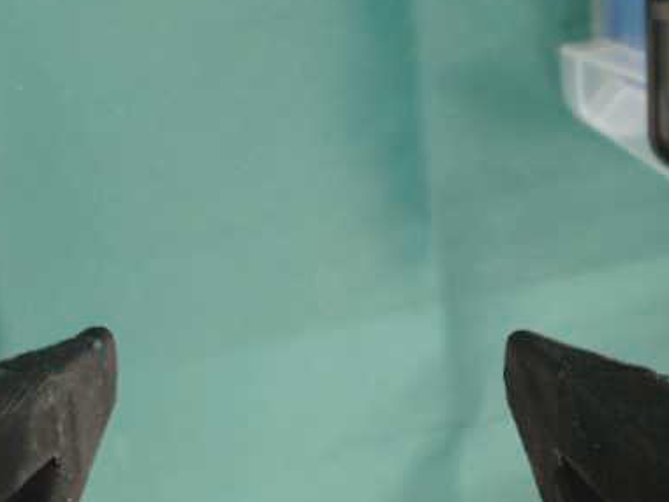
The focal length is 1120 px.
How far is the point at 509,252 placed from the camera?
45.1 cm

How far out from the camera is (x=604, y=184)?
45.0cm

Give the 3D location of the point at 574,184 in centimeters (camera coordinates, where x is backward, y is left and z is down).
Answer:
(-44.7, -9.5, -2.6)

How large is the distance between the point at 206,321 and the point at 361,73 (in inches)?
4.36

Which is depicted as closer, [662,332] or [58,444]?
[58,444]

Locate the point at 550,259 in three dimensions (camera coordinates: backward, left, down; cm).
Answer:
(-45.6, -8.7, 0.4)

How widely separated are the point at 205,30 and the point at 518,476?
236mm

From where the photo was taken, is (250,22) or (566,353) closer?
(566,353)

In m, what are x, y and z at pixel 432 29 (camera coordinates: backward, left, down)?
(-0.412, -0.035, -0.080)

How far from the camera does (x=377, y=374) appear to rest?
45.6 cm

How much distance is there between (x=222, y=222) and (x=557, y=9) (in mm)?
147

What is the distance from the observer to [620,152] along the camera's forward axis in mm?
447

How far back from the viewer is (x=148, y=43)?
1.282 feet

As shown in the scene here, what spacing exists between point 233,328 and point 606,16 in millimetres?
181

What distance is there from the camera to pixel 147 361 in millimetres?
431

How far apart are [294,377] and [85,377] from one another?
30.2cm

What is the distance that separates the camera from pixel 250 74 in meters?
0.403

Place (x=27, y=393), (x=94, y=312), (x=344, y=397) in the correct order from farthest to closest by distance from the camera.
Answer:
1. (x=344, y=397)
2. (x=94, y=312)
3. (x=27, y=393)

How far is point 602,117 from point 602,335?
10.8 cm

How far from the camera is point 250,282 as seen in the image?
43.0 cm

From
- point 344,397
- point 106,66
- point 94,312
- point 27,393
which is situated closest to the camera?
point 27,393

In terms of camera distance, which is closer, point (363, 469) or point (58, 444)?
point (58, 444)

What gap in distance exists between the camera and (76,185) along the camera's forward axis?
40.2 centimetres
